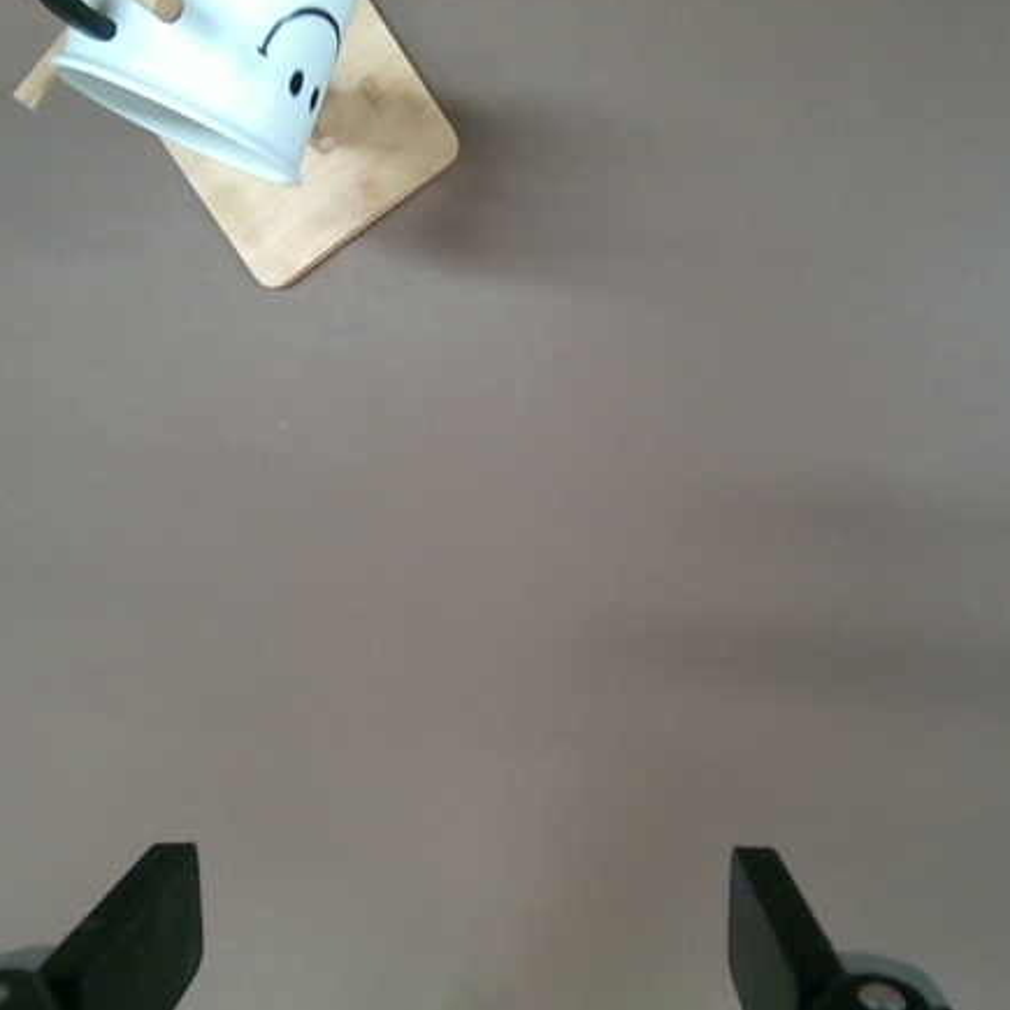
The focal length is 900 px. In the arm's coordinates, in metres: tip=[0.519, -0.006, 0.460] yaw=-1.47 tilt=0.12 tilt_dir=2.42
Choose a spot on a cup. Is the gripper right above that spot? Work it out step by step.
Cup: at (228, 80)
Going straight down, the gripper lands at: (568, 530)
Gap right in the picture ~ -0.103 m
Gap up in the picture ~ 0.201 m
Picture right, in the arm's axes = (cos(yaw), sin(yaw)) = (cos(-1.47), sin(-1.47)) = (0.101, -0.995)
Picture up, in the arm's axes = (-sin(yaw), cos(yaw)) = (0.995, 0.101)
Move = gap right * picture right + gap up * picture up = -0.103 * (0.101, -0.995) + 0.201 * (0.995, 0.101) = (0.190, 0.123) m
New position = tip + move = (0.519, -0.006) + (0.190, 0.123) = (0.709, 0.117) m
Distance to move = sqrt(0.190**2 + 0.123**2) = 0.226 m
Lined up (within 0.02 m)? 0.226 >= 0.02, so no
